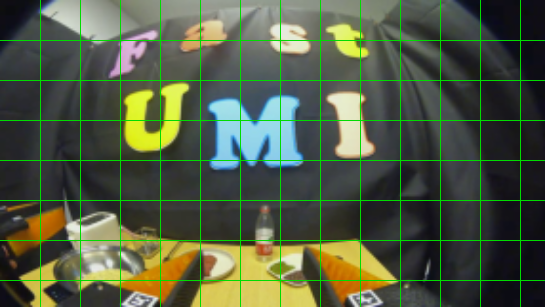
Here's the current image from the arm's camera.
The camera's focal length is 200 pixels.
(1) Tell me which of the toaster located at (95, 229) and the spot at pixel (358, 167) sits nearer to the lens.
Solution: The toaster located at (95, 229)
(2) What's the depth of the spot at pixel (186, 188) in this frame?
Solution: 27.3 inches
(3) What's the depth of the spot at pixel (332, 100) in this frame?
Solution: 28.8 inches
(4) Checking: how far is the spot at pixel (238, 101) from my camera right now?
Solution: 28.8 inches
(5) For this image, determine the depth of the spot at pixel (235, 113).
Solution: 28.6 inches
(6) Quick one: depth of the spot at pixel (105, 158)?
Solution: 26.2 inches
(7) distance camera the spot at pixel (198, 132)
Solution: 28.1 inches
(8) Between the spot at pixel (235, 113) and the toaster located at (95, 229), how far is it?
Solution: 27.5 inches
